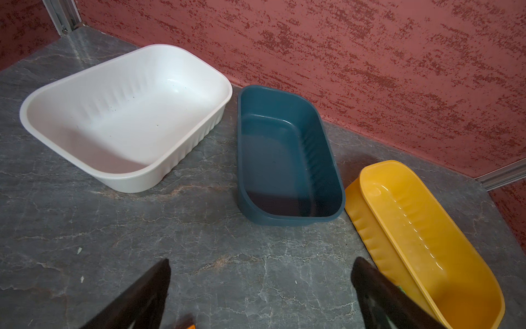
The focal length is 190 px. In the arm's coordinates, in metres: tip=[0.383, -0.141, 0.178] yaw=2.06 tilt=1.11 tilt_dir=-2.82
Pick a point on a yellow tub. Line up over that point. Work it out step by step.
Yellow tub: at (422, 252)
Spot straight below the gripper: (216, 291)
Error right in the picture ≈ 0.378 m
Error up in the picture ≈ 0.057 m
Picture right, in the arm's axes = (cos(yaw), sin(yaw)) = (cos(2.06), sin(2.06)) = (-0.470, 0.883)
Picture up, in the arm's axes = (-sin(yaw), cos(yaw)) = (-0.883, -0.470)
Move = error right × picture right + error up × picture up = 0.378 × (-0.470, 0.883) + 0.057 × (-0.883, -0.470) = (-0.228, 0.307) m
Target = tip + move = (0.383, -0.141) + (-0.228, 0.307) = (0.155, 0.166) m
Length of the move = √((-0.228)² + 0.307²) = 0.382 m
Already lined up (within 0.02 m)? 0.382 ≥ 0.02, so no
